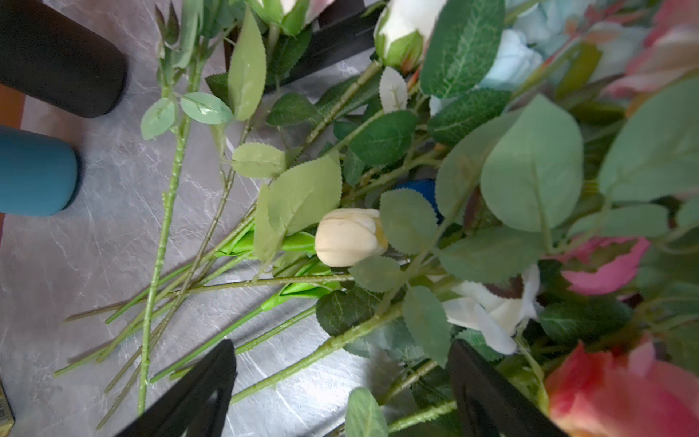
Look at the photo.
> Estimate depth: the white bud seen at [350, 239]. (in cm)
I'd say 14.1cm.
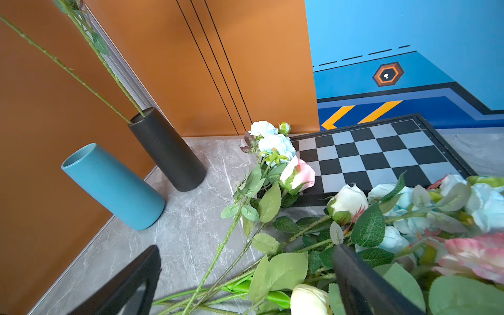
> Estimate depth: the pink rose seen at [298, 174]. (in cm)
I'd say 29.4cm.
